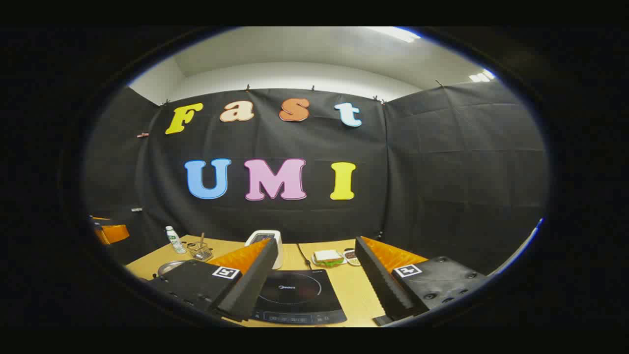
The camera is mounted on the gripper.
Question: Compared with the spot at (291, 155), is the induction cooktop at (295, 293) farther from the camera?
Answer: No

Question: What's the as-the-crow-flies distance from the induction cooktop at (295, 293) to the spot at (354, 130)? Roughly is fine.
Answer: 1009 millimetres

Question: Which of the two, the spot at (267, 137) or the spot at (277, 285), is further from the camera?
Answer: The spot at (267, 137)

